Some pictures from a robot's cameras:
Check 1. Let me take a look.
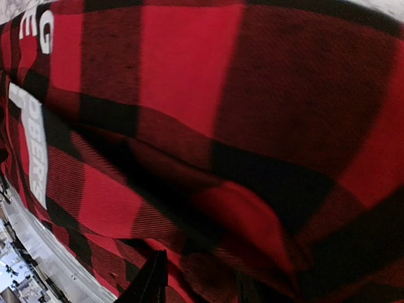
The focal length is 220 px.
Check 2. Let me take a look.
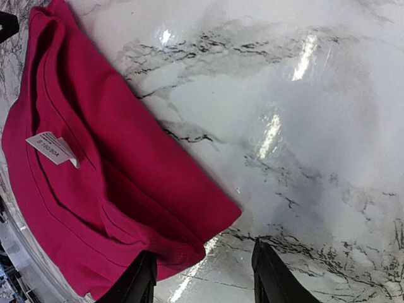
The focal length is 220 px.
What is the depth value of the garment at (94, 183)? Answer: Approximately 0.119 metres
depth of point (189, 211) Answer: Approximately 0.105 metres
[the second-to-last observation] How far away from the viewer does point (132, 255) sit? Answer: Approximately 0.125 metres
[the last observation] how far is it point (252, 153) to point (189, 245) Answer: Approximately 0.054 metres
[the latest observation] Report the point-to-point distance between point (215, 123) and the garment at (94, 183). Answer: Approximately 0.078 metres
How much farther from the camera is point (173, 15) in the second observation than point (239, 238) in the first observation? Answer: 0.034 metres
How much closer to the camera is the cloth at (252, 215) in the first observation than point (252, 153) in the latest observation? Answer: 0.035 metres
